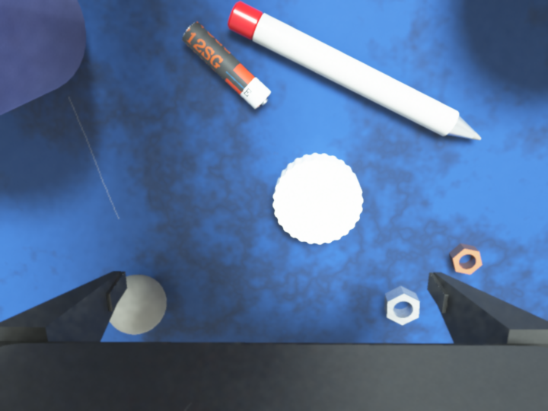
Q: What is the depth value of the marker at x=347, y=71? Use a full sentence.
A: From where the picture was taken, the marker at x=347, y=71 is about 18.9 cm away.
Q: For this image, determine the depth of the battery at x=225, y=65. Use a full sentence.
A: The estimated depth of the battery at x=225, y=65 from the camera is 19.3 cm.
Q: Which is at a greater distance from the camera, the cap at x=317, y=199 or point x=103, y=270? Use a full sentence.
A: Seen from the camera, of the cap at x=317, y=199 and point x=103, y=270 the further one is point x=103, y=270.
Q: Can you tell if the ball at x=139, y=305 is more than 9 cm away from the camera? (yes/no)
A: yes
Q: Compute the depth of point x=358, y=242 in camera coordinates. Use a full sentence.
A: In this image, the depth of point x=358, y=242 is roughly 22.7 cm.
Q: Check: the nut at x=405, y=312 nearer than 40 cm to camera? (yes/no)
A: yes
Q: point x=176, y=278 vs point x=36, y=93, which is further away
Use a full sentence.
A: As for point x=176, y=278 and point x=36, y=93, the farther away is point x=176, y=278.
